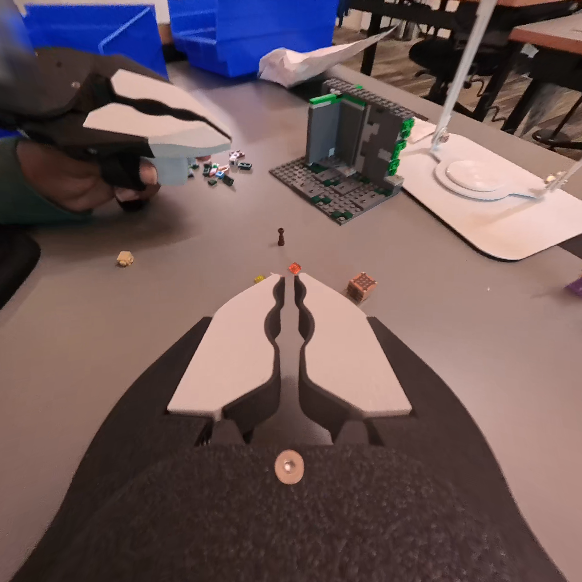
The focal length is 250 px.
> I need to know: is point (542,9) over 50cm from the camera? Yes or no?
yes
> I'd like the distance from the camera to point (45,49). No need to be exact.
17cm
> Work out how far point (503,445) is from the camera's viewpoint. No need to be exact.
15cm
> Can you estimate how far point (112,310) is from point (503,445)? No need to be exact.
28cm
> Checking: how far is point (239,141) from point (45,49)? No need to be exact.
22cm
> What's the straight distance from point (110,531) over to point (542,9)? No need to be exact.
210cm
> Point (239,141) is less than 60cm from camera, true? Yes or no?
yes
